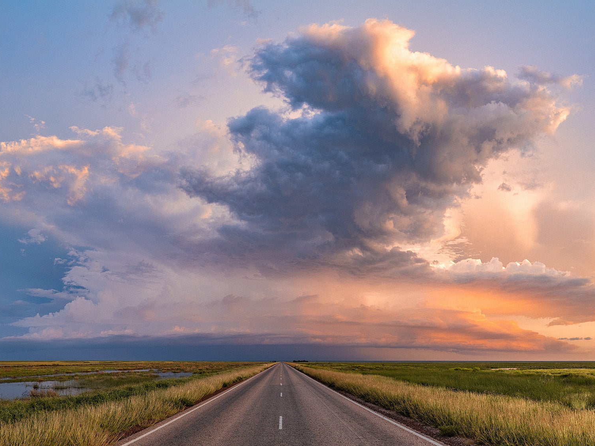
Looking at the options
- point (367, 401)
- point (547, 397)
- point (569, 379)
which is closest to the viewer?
point (367, 401)

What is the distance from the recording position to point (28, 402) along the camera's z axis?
22803mm

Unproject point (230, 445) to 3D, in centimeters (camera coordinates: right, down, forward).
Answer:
(-158, 538, 867)

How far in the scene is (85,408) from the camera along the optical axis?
14404mm

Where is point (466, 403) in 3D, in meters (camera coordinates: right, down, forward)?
(6.57, 7.03, 13.70)

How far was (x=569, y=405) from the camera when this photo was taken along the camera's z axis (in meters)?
17.9

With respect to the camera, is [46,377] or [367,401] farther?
[46,377]

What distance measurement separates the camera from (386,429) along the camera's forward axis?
1036 centimetres

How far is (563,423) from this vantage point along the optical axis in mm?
9169

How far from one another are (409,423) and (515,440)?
3798 millimetres

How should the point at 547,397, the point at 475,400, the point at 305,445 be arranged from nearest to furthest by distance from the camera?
1. the point at 305,445
2. the point at 475,400
3. the point at 547,397

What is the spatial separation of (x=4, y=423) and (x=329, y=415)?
10.6m

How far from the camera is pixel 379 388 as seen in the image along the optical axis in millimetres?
20360

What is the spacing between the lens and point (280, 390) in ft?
78.3

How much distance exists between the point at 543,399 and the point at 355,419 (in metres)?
16.0

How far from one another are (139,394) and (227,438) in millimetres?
13544

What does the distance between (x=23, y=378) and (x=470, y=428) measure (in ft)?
214

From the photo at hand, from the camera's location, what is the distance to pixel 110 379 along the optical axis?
49610 mm

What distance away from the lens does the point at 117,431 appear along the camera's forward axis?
10800 mm

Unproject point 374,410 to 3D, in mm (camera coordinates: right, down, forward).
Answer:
(3265, 7923, 14951)

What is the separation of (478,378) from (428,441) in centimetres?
3633

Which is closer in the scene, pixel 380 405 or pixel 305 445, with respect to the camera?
pixel 305 445

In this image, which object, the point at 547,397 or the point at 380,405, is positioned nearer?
the point at 380,405
